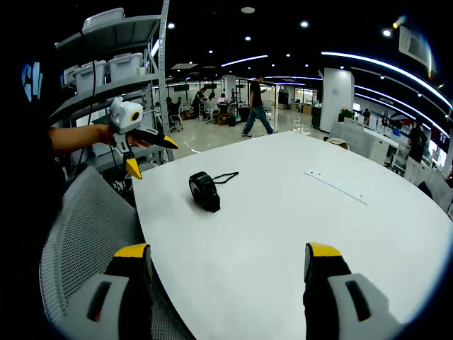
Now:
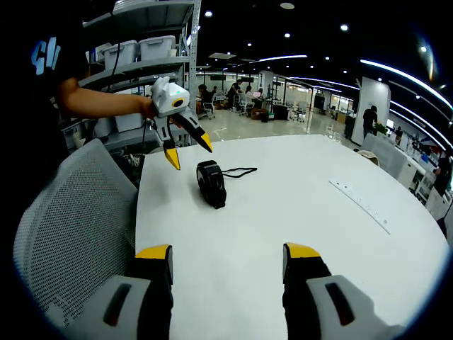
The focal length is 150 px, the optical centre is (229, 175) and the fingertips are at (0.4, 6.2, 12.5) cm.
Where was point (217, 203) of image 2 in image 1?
[214, 207]
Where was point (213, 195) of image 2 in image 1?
[209, 201]
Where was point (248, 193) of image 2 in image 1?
[237, 194]
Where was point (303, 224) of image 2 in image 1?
[289, 212]
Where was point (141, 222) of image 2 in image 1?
[148, 238]
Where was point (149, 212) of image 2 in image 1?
[154, 228]
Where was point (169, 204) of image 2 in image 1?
[169, 217]
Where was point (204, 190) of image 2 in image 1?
[199, 199]
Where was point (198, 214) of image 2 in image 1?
[197, 221]
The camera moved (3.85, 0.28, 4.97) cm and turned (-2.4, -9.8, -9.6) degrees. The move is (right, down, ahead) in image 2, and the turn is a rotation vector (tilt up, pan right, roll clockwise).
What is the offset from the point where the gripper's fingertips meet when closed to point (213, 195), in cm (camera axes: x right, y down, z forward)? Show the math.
In image 1: (209, 201)
Lens distortion: small
With the camera's turn undone = (209, 201) rotated by (2.4, 9.8, 9.6) degrees = (231, 193)
Parallax in x = 231 - 213 = 18 px
Pixels from centre = 231 - 229 = 2 px
Depth = (focal length · move right - pixels from centre · move ahead) / parallax = (150 · 3.85 - 2 · 4.97) / 18 = (577.5 - 9.94) / 18 = 567.56 / 18 = 31.5 cm
Right of the camera = (x - centre x) · depth / focal length = (213 - 229) · 31.5 / 150 = -3.4 cm
Down from the camera = (y - centre y) · depth / focal length = (195 - 175) · 31.5 / 150 = 4.2 cm
Offset = (right, down, depth) - fingertips = (-3.4, 4.2, 31.5) - (0.4, 6.2, 12.5) = (-3.8, -2.0, 19.0) cm
Would the fingertips close on that exact spot? no
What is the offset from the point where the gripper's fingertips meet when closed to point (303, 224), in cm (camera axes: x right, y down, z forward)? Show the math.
In image 1: (289, 212)
Lens distortion: too large to triangulate
Depth by eye ≈ 28.7 cm
Right of the camera ≈ 16.2 cm
Down from the camera ≈ 10.7 cm
Offset = (right, down, depth) - fingertips = (16.2, 10.7, 28.7) - (0.4, 6.2, 12.5) = (15.8, 4.5, 16.2) cm
Would the fingertips close on that exact spot? no
